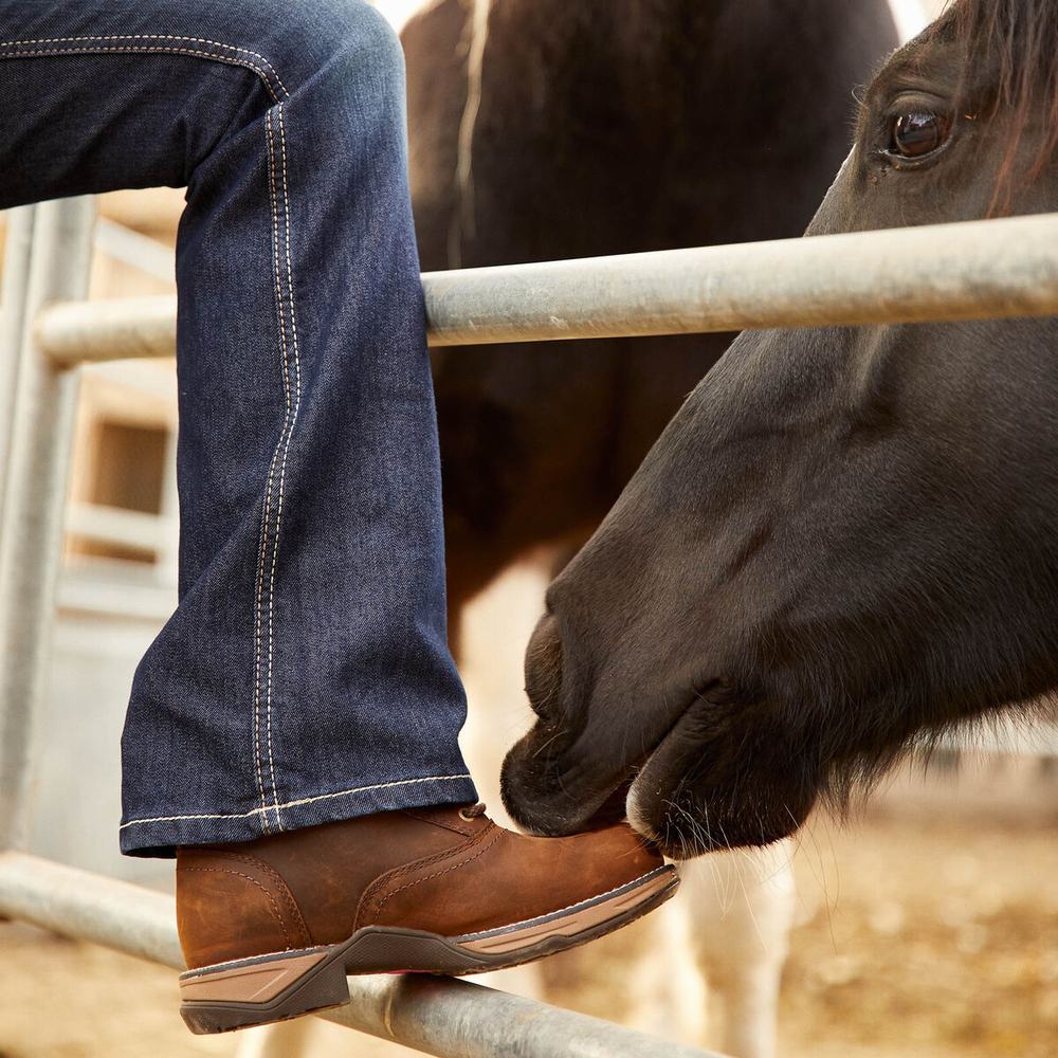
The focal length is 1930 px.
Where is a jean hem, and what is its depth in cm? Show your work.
Location: (291, 814)
Edge pixels: (123, 842), (472, 785)
Size in the image = √((472 − 123)² + (842 − 785)²) = 354 px
Actual size ≈ 19.3 cm
Depth = focal length × actual size / size in the image = 1930 × 19.3 / 354 = 105.2 cm
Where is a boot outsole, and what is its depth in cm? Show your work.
Location: (400, 955)
Edge pixels: (180, 1006), (675, 888)
Size in the image = √((675 − 180)² + (1006 − 888)²) = 509 px
Actual size ≈ 27.7 cm
Depth = focal length × actual size / size in the image = 1930 × 27.7 / 509 = 105.0 cm
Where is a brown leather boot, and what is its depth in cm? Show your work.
Location: (393, 907)
Edge pixels: (181, 941), (672, 869)
Size in the image = √((672 − 181)² + (941 − 869)²) = 496 px
Actual size ≈ 27.2 cm
Depth = focal length × actual size / size in the image = 1930 × 27.2 / 496 = 105.8 cm
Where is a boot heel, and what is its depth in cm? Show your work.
Location: (262, 990)
Edge pixels: (180, 1005), (343, 973)
Size in the image = √((343 − 180)² + (1005 − 973)²) = 166 px
Actual size ≈ 8.9 cm
Depth = focal length × actual size / size in the image = 1930 × 8.9 / 166 = 103.5 cm
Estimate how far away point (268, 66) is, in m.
1.082
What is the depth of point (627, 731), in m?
1.208
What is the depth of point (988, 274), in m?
0.875
